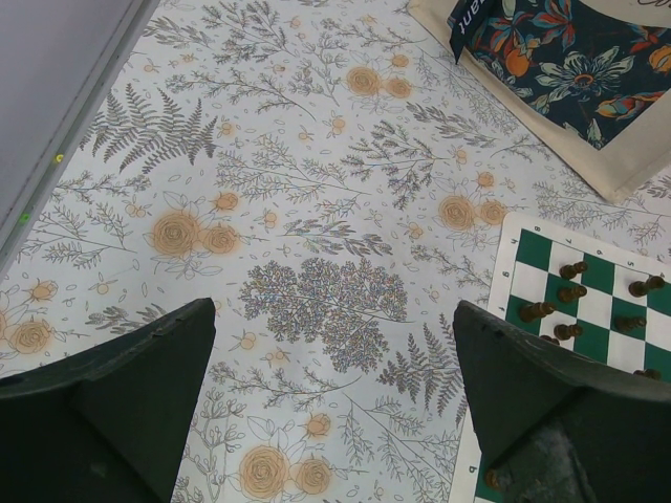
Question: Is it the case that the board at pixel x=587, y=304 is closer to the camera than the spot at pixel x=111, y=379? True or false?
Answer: false

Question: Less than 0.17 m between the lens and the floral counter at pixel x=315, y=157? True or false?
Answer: false

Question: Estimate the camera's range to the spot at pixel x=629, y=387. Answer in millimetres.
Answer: Estimated at 70 mm.

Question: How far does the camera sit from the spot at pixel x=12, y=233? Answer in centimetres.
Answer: That's 37 cm.

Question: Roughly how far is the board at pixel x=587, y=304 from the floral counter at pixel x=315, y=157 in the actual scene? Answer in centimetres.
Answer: Around 32 cm.

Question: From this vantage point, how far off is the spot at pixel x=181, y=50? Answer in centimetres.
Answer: Maybe 44 cm.

